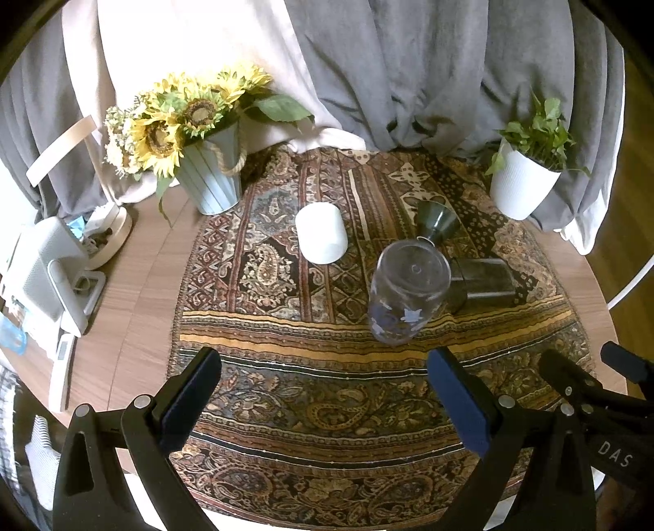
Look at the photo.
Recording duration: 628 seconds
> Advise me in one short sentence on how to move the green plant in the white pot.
Grip the pot gently around its sides and keep it upright, without squeezing the leaves.
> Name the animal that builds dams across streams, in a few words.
The beaver
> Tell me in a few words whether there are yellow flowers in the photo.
Yes, there are.
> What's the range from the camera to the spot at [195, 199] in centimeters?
about 40.6 centimetres
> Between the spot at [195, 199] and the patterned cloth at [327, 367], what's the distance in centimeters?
about 37.0 centimetres
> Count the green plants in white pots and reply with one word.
One
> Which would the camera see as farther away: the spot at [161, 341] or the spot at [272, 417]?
the spot at [161, 341]
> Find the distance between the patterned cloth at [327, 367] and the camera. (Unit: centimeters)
about 27.4 centimetres
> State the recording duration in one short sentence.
The recording duration is 628 seconds.
